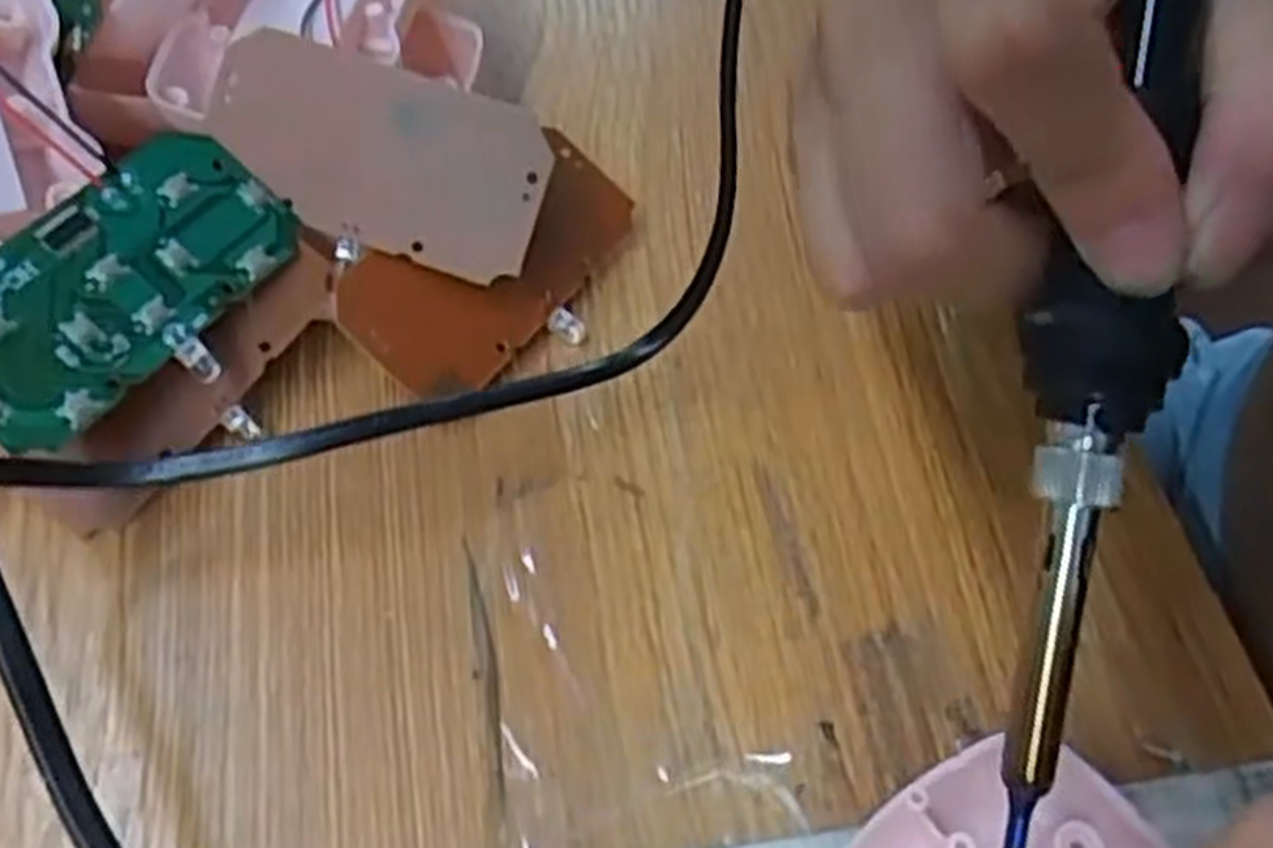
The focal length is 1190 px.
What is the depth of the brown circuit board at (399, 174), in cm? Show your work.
Edges: (208, 110), (541, 210)
Real span: about 7.5 cm
Span in pixels = sqrt((541 - 208)^2 + (210 - 110)^2) = 348 px
Depth = focal length * real span / span in pixels = 1190 * 7.5 / 348 = 25.6 cm
